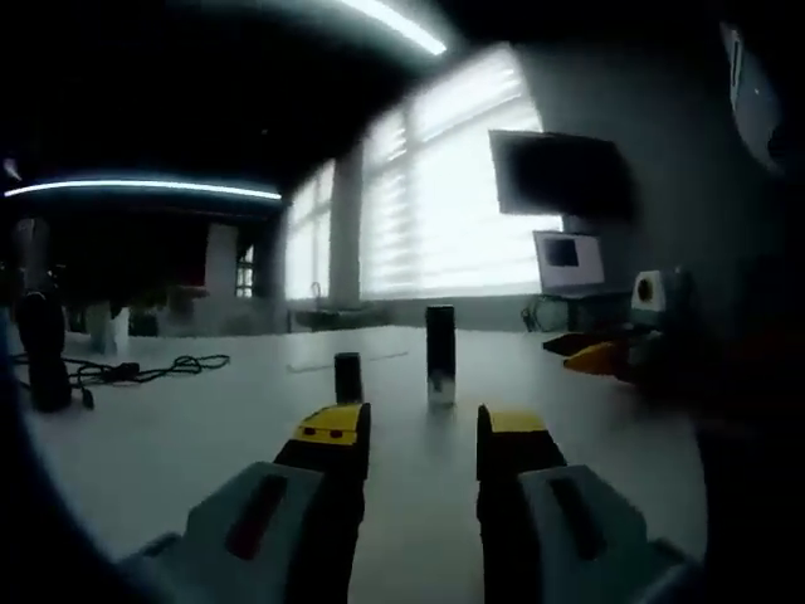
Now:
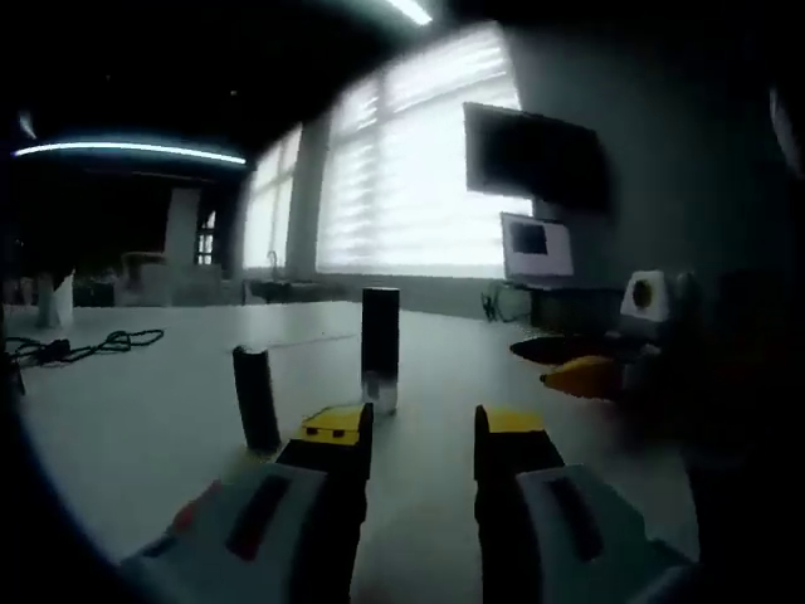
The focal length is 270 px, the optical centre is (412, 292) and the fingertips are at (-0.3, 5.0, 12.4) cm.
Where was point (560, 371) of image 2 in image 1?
[574, 354]
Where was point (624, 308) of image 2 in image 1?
[633, 304]
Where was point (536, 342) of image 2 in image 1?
[564, 339]
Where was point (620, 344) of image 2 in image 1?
[633, 332]
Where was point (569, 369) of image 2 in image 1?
[581, 351]
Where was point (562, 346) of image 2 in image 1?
[584, 339]
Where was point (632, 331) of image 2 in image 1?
[641, 321]
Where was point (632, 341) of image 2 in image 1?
[641, 329]
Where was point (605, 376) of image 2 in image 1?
[616, 358]
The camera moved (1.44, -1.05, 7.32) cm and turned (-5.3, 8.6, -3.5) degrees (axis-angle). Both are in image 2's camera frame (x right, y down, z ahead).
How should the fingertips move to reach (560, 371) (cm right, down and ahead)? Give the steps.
Same point in image 1: (574, 354)
Lens distortion: too large to triangulate
Depth ≈ 15.4 cm
Right of the camera ≈ 9.8 cm
Down from the camera ≈ 5.3 cm
From the fingertips = (right, down, depth) - fingertips = (9.8, 5.3, 15.4) - (-0.3, 5.0, 12.4) = (10.1, 0.3, 3.0) cm
Between the fingers? no
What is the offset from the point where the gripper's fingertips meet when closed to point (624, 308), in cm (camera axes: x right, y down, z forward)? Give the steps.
Same point in image 1: (633, 304)
Lens distortion: too large to triangulate
Depth ≈ 21.7 cm
Right of the camera ≈ 22.2 cm
Down from the camera ≈ 1.7 cm
From the fingertips = (right, down, depth) - fingertips = (22.2, 1.7, 21.7) - (-0.3, 5.0, 12.4) = (22.5, -3.3, 9.3) cm
Between the fingers? no
